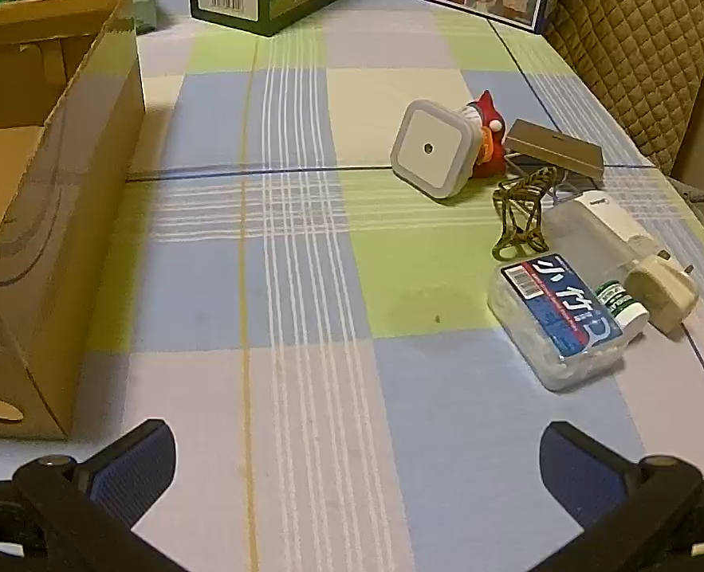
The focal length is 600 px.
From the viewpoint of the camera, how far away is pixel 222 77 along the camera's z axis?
22.57 inches

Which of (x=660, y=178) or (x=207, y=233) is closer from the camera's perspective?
(x=207, y=233)

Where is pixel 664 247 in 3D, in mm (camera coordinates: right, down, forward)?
(256, -31, 440)

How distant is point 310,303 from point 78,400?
6.16 inches

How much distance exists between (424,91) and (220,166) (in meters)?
0.231

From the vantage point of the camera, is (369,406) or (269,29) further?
(269,29)

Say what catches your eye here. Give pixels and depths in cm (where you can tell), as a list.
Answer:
- white square night light [428,154]: 45.1 cm
- braided cord [522,210]

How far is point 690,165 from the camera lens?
104.7 cm

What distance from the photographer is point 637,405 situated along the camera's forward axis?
334mm

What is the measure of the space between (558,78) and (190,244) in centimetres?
46.4

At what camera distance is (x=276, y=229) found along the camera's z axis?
42.6 cm

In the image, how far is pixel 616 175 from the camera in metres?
0.504

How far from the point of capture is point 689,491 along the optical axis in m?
0.077

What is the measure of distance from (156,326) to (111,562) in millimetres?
307

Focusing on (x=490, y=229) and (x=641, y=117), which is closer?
(x=490, y=229)

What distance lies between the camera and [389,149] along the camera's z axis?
50.3cm

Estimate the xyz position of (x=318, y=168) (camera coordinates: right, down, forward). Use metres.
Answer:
(-0.027, -0.096, 0.478)

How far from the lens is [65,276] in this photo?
306mm
